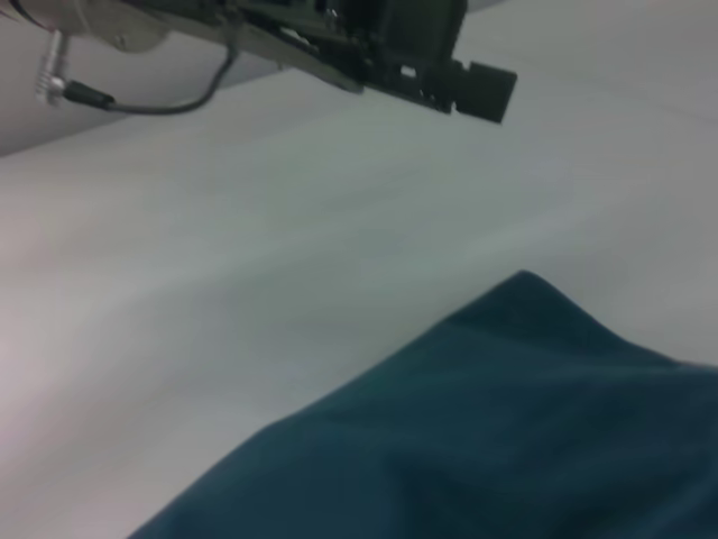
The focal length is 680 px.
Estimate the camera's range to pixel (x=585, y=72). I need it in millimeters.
approximately 596 millimeters
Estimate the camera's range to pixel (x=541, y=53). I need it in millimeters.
approximately 654 millimeters
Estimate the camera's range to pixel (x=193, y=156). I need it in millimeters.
approximately 603 millimeters
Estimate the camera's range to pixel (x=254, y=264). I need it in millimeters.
approximately 431 millimeters
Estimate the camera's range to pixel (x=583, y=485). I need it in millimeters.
approximately 251 millimeters
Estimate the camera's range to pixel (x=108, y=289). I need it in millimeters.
approximately 438 millimeters
